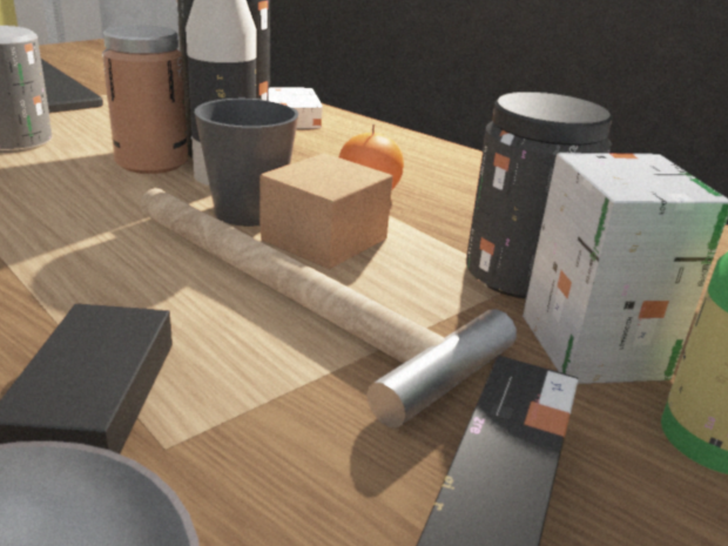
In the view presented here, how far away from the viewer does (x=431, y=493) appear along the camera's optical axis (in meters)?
0.332

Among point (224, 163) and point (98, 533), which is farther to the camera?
point (224, 163)

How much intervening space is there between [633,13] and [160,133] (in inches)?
23.22

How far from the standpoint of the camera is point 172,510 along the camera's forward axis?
260 millimetres

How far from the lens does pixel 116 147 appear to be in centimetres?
65.9

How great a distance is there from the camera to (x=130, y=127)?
640 mm

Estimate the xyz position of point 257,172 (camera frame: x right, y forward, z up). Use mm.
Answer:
(-85, 552, 81)

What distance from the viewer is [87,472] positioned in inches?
11.11

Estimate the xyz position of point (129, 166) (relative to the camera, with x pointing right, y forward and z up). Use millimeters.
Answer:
(-223, 660, 102)

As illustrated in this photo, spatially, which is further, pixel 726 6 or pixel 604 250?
pixel 726 6

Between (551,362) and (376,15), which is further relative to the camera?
(376,15)

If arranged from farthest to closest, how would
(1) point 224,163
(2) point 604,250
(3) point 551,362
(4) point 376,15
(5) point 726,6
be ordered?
(4) point 376,15 → (5) point 726,6 → (1) point 224,163 → (3) point 551,362 → (2) point 604,250

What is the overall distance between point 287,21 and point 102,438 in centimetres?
103.6

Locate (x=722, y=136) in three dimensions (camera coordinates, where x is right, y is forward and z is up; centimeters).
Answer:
(43.2, 83.0, 16.4)

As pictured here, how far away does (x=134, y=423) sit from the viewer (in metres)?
0.359

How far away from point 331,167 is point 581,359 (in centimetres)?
25.4

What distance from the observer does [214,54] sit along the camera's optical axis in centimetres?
59.4

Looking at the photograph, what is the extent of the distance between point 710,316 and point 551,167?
0.149 meters

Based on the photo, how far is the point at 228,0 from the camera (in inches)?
23.02

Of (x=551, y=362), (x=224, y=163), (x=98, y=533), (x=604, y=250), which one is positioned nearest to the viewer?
(x=98, y=533)

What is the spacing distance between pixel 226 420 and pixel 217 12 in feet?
1.220

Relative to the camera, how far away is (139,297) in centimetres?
47.0

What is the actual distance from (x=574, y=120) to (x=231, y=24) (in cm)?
30.8
